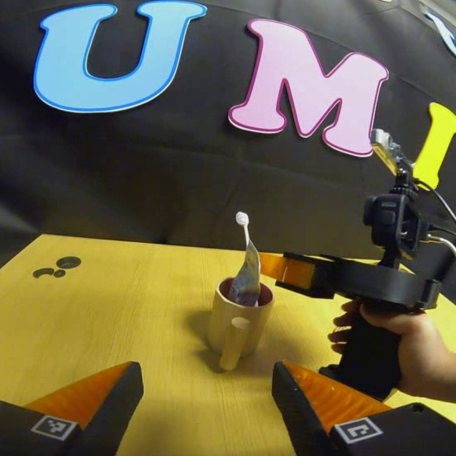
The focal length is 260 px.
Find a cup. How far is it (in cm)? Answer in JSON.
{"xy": [235, 321], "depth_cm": 26.9}
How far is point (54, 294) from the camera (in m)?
0.395
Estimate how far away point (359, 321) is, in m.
0.196
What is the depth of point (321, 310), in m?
0.461
